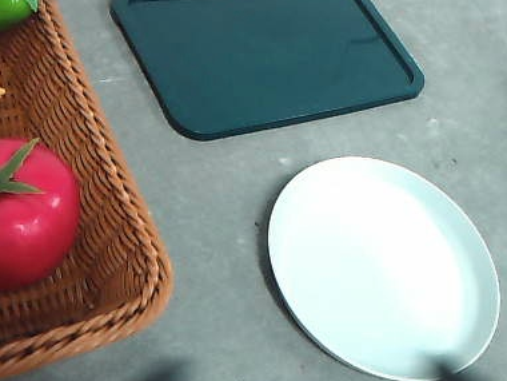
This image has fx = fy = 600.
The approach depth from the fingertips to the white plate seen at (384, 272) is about 31.6 cm.
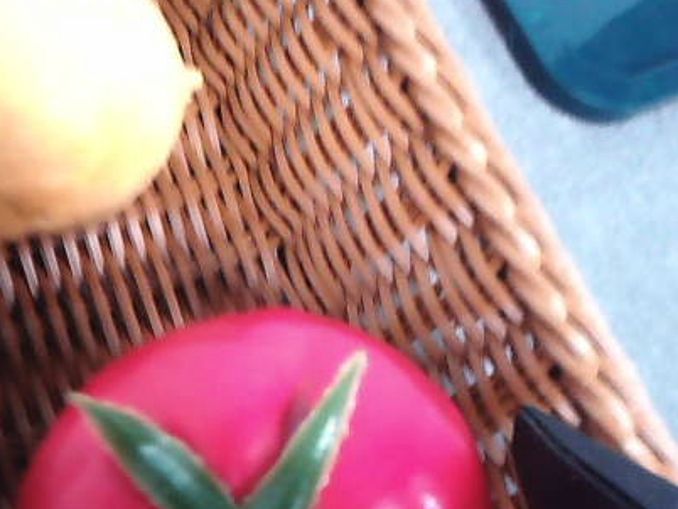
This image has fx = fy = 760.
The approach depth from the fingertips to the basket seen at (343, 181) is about 6.2 cm.
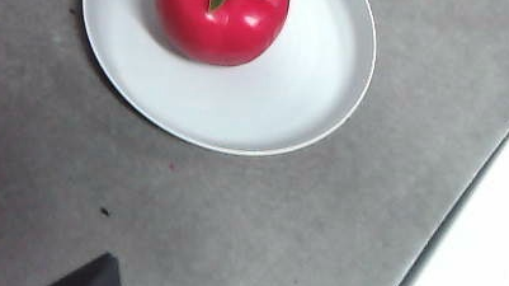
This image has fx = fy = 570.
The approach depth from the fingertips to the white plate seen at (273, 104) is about 24.8 cm.
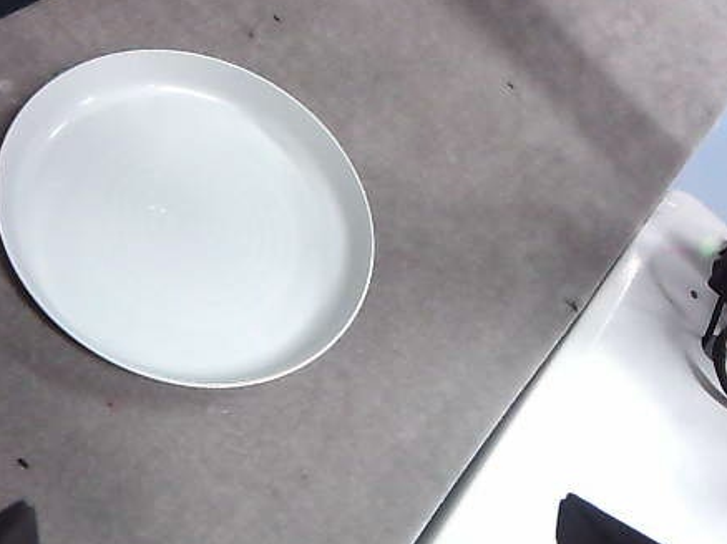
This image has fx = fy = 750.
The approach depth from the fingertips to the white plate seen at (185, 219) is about 27.4 cm.
